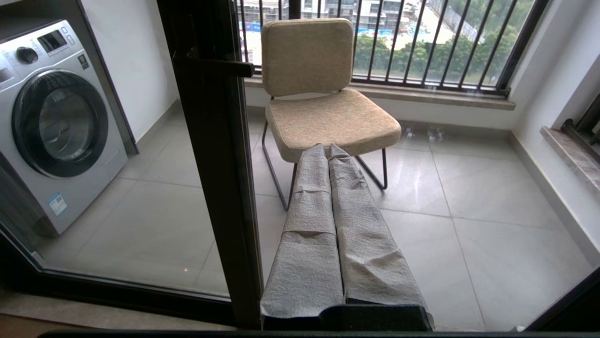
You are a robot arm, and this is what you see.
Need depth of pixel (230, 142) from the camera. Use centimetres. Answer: ~53.3 cm.
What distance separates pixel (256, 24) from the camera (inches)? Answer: ~77.4 in.
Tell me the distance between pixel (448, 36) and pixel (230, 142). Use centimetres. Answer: ~186.3 cm.
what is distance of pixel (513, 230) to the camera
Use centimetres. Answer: ~152.0 cm.
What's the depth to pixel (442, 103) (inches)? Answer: ~79.1 in.
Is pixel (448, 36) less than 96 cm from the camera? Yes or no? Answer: No.
